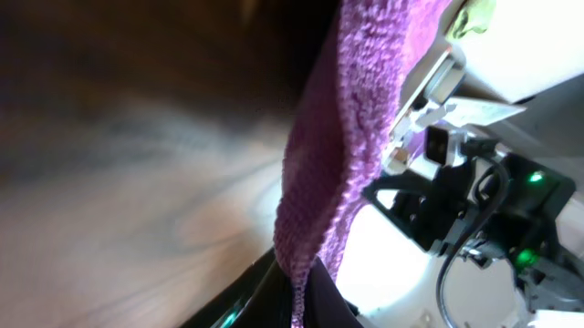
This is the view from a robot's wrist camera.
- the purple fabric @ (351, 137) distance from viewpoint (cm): 8.8
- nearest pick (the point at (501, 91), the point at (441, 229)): point at (441, 229)
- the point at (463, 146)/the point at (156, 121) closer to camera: point at (156, 121)
